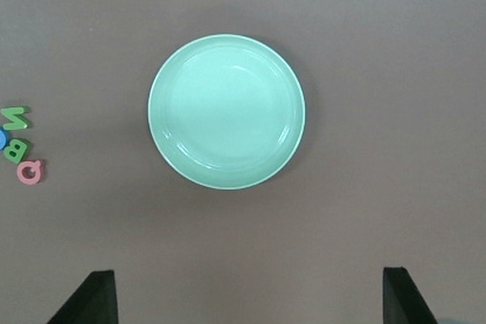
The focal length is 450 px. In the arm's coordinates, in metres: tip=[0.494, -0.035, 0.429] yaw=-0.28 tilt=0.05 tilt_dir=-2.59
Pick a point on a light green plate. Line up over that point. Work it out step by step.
Light green plate: at (226, 109)
Where the gripper would land: (279, 107)
Error right in the image ≈ -0.069 m
Error up in the image ≈ -0.002 m
Image right, in the arm's axes = (cos(yaw), sin(yaw)) = (cos(-0.28), sin(-0.28)) = (0.961, -0.276)
Image up, in the arm's axes = (-sin(yaw), cos(yaw)) = (0.276, 0.961)
Move = error right * image right + error up * image up = -0.069 * (0.961, -0.276) + (-0.002) * (0.276, 0.961) = (-0.067, 0.017) m
Goal = tip + move = (0.494, -0.035) + (-0.067, 0.017) = (0.427, -0.018) m
Distance to move = sqrt((-0.067)^2 + 0.017^2) = 0.069 m
Lined up already (within 0.02 m)? 0.069 >= 0.02, so no
